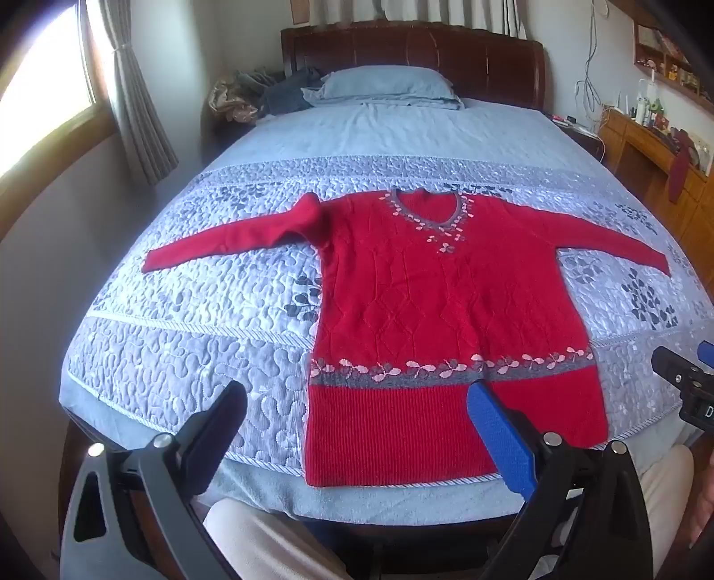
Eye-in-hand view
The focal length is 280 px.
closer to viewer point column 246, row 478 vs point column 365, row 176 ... Point column 246, row 478.
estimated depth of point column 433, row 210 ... 54.0 centimetres.
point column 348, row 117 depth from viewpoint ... 100.9 centimetres.
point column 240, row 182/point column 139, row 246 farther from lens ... Point column 240, row 182.
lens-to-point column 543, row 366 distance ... 28.6 centimetres.
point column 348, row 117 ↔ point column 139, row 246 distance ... 98.2 centimetres.
